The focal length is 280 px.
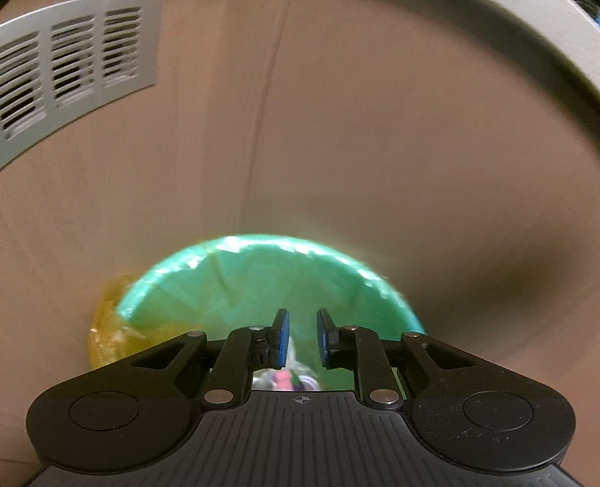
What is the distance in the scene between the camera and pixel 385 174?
0.212 metres

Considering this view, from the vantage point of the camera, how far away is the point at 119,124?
0.151m

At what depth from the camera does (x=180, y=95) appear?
0.626ft

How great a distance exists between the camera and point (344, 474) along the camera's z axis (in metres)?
0.038

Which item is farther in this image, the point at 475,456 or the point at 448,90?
the point at 448,90

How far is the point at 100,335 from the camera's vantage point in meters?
0.173

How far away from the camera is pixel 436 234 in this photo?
0.221 m

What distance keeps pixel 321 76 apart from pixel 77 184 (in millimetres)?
192

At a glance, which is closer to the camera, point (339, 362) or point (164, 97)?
point (339, 362)

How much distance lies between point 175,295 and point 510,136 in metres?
0.317

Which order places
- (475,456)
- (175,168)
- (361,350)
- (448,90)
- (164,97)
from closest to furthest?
(475,456), (361,350), (448,90), (164,97), (175,168)

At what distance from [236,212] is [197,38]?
0.194 meters

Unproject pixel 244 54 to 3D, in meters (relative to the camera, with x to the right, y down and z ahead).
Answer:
(-0.048, -0.160, 0.189)

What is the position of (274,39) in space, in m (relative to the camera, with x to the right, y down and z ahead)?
(-0.022, -0.165, 0.178)

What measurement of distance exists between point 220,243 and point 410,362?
0.230 metres

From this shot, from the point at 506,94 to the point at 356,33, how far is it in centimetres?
11.2

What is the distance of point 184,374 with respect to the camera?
0.232ft

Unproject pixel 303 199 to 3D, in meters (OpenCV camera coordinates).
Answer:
(0.002, -0.046, 0.267)

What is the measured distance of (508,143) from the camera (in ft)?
0.483

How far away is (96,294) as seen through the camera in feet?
0.650

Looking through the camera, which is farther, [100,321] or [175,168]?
[175,168]

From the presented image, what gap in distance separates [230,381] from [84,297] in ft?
0.661

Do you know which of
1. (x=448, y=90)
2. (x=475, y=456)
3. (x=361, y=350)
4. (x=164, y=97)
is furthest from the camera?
(x=164, y=97)
